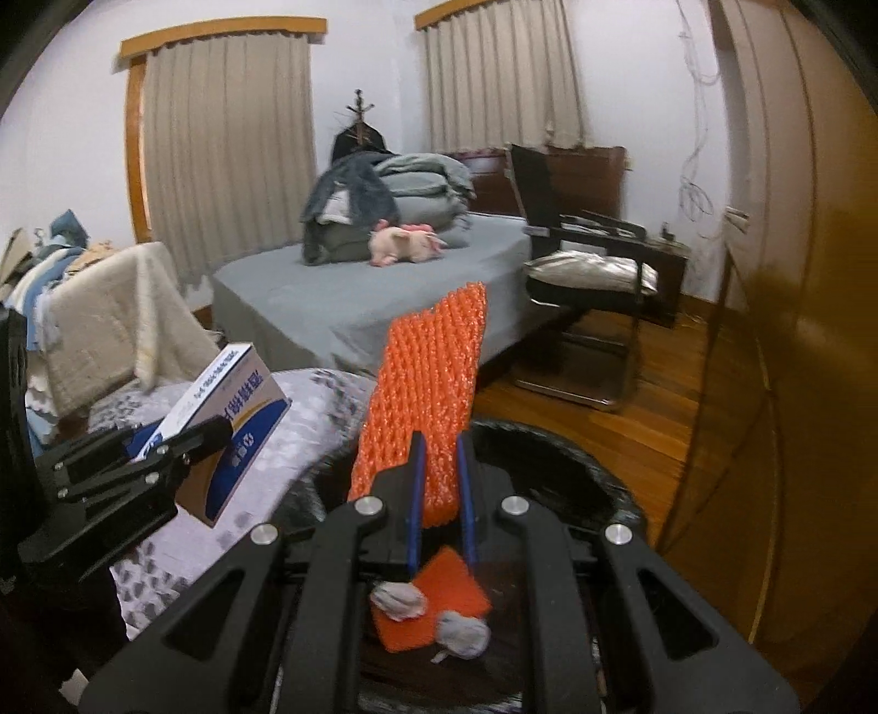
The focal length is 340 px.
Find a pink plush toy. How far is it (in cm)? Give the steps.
Position in the image: (391, 244)
Endpoints: (368, 243), (440, 239)
Size in the image = sqrt((440 - 368)**2 + (243 - 239)**2) = 72 px
Actual size ~ 29.5 cm
Distance = focal length * actual size / size in the image = 340 * 29.5 / 72 = 139.3 cm
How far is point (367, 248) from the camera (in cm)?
146.7
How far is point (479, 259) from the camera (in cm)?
128.5
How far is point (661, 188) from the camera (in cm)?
159.6
